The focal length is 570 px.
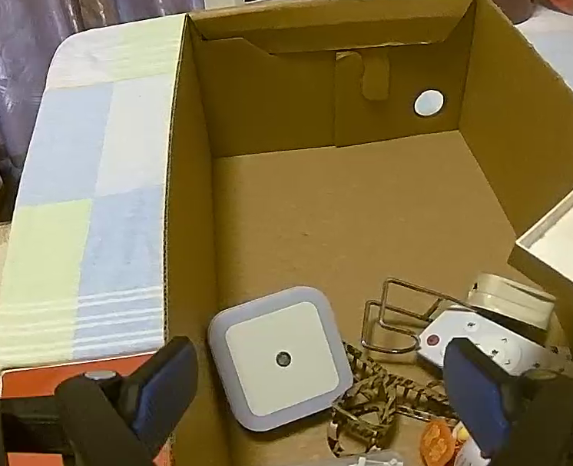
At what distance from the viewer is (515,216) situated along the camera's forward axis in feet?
1.241

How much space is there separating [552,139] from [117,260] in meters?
0.295

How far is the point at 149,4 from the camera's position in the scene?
139.2 centimetres

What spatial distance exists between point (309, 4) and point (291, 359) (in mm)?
235

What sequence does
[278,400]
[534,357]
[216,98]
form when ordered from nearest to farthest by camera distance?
[534,357], [278,400], [216,98]

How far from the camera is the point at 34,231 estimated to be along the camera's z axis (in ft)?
1.357

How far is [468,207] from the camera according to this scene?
0.402 m

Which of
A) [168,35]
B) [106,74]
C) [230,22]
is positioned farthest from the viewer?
[168,35]

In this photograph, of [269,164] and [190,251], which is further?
[269,164]

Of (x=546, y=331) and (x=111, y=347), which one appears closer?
(x=546, y=331)

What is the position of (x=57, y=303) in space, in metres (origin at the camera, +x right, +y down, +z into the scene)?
(-0.156, 0.048, 0.367)

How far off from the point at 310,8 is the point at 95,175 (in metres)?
0.220

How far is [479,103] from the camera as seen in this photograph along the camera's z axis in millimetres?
408

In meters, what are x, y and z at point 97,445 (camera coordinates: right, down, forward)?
(-0.028, 0.031, 0.077)

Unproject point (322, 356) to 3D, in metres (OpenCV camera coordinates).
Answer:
(0.018, 0.063, 0.288)

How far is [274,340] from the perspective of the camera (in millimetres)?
285

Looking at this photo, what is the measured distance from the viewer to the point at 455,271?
0.364m

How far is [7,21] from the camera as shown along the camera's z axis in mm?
1362

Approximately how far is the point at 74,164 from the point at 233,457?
29.5cm

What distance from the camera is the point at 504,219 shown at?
0.391 m

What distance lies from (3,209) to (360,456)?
5.002ft

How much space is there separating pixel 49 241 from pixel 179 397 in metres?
0.324
